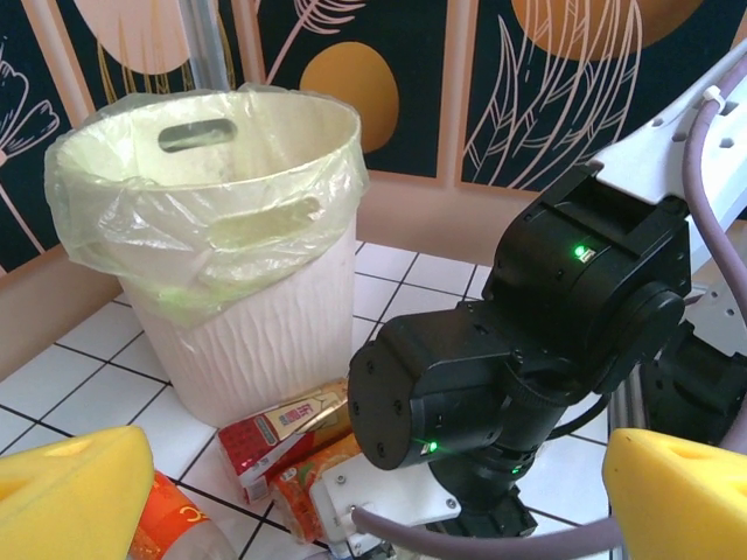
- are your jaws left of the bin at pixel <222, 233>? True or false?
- false
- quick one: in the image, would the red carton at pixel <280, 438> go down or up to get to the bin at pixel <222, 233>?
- up
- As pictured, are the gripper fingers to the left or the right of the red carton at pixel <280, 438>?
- right
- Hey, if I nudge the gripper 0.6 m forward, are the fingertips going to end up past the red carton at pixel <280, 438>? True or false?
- true
